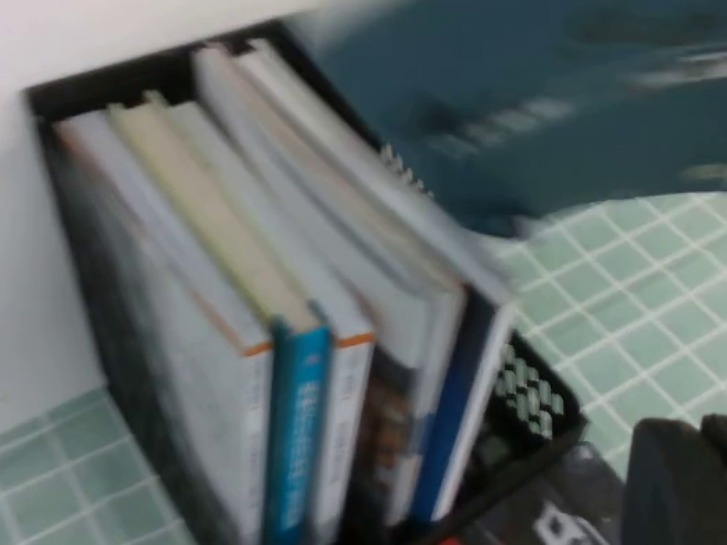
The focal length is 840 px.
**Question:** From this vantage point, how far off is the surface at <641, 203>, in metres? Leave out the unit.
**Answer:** 0.867

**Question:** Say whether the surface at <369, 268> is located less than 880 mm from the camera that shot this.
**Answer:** Yes.

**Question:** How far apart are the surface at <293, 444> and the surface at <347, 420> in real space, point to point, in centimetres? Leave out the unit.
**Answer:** 3.1

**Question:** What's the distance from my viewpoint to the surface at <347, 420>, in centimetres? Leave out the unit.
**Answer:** 44.5

